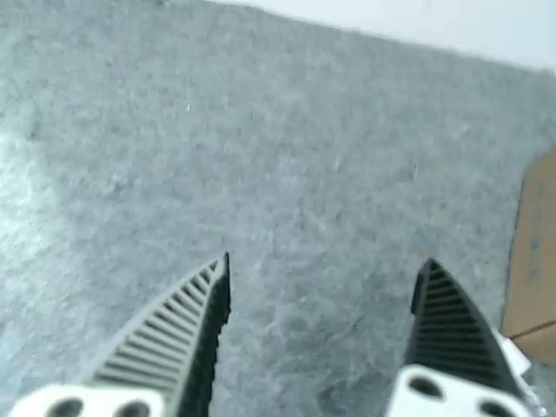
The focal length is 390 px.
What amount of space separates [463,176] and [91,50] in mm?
333

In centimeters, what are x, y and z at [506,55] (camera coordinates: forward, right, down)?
(40.1, 23.4, -15.8)

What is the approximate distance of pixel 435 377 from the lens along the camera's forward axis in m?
0.08

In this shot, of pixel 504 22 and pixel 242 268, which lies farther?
pixel 504 22

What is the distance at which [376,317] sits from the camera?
0.24m

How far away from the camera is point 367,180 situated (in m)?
0.30

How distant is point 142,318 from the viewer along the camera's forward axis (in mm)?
95

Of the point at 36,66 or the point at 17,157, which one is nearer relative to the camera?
the point at 17,157

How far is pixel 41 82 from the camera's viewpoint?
0.32 meters

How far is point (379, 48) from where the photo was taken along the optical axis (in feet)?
1.29

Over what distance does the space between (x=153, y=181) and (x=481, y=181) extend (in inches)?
9.87

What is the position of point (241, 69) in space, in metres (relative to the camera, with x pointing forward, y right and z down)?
(0.353, -0.032, -0.126)

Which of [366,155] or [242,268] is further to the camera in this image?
[366,155]

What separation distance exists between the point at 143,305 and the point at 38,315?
57mm

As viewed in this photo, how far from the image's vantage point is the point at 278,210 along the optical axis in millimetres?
275

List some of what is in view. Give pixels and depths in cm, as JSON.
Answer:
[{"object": "box", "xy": [533, 251], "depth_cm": 24.8}]

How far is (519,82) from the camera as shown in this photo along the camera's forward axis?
1.278ft

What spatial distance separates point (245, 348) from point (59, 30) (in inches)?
13.07
